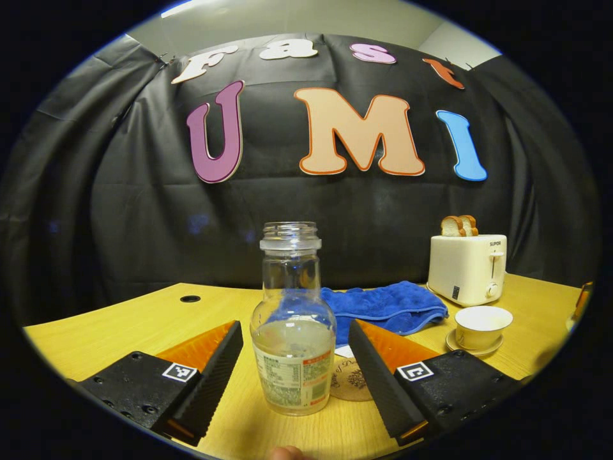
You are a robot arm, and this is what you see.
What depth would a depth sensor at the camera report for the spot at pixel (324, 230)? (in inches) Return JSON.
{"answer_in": 20.2}
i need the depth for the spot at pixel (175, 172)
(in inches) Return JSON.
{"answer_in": 20.9}
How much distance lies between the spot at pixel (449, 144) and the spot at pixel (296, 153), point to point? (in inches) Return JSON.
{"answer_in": 19.5}
